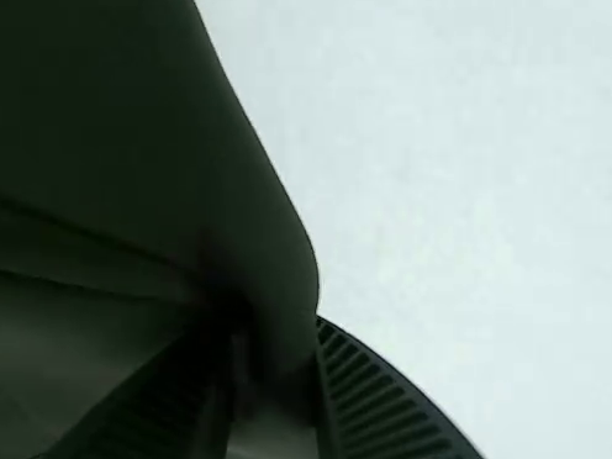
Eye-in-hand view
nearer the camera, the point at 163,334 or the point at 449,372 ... point at 163,334
